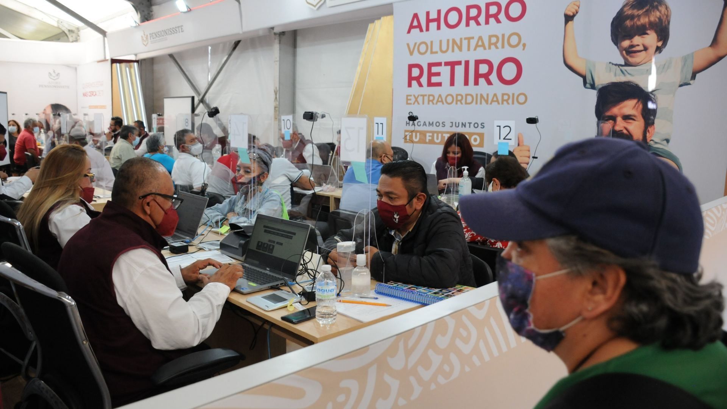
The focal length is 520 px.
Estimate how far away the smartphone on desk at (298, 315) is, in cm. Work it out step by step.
Endpoints: (281, 319), (316, 308)
True size: about 15.2 cm
Apparent size = sqrt((316 - 281)^2 + (319 - 308)^2) = 37 px
Distance from the camera = focal length * true size / apparent size = 520 * 15.2 / 37 = 213.6 cm
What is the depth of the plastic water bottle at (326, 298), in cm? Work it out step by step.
Endpoints: (325, 264), (326, 325)
True size: about 25.0 cm
Apparent size = sqrt((326 - 325)^2 + (325 - 264)^2) = 61 px
Distance from the camera = focal length * true size / apparent size = 520 * 25.0 / 61 = 213.1 cm
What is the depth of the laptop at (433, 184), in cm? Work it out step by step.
Endpoints: (431, 173), (433, 195)
True size: about 21.2 cm
Apparent size = sqrt((433 - 431)^2 + (195 - 173)^2) = 22 px
Distance from the camera = focal length * true size / apparent size = 520 * 21.2 / 22 = 501.1 cm
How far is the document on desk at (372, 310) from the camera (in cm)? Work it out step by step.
Endpoints: (337, 311), (419, 304)
True size: about 35.4 cm
Apparent size = sqrt((419 - 337)^2 + (311 - 304)^2) = 82 px
Distance from the camera = focal length * true size / apparent size = 520 * 35.4 / 82 = 224.5 cm
